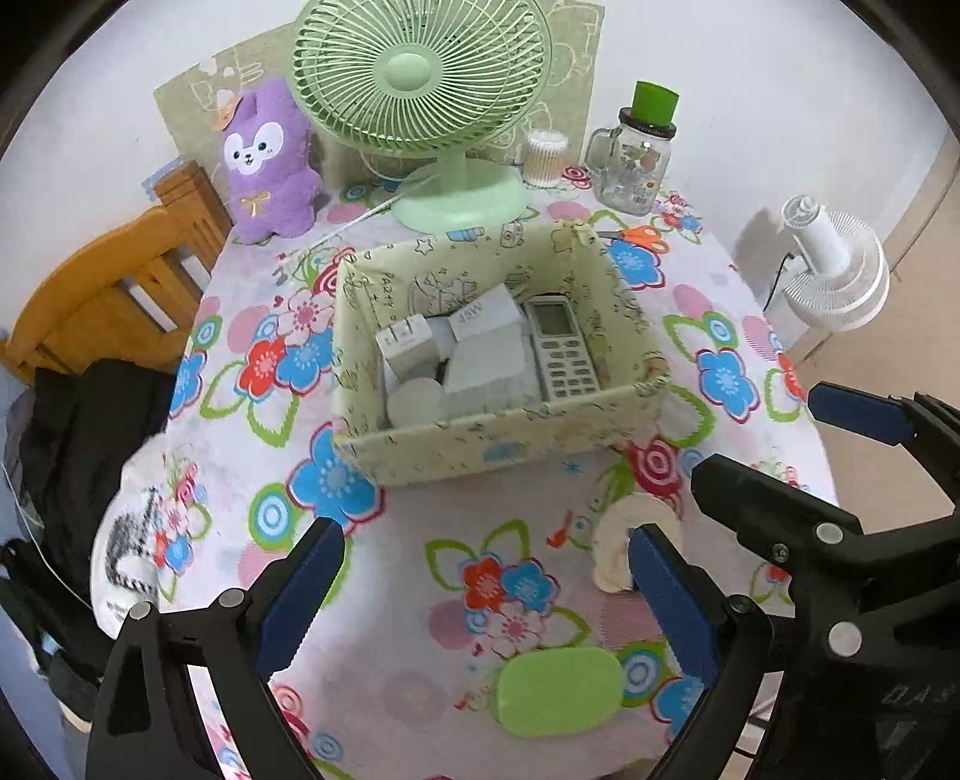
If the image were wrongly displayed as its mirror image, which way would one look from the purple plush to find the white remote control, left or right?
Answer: left
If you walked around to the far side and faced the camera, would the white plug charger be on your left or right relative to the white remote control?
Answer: right
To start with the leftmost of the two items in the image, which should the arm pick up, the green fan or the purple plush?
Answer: the purple plush
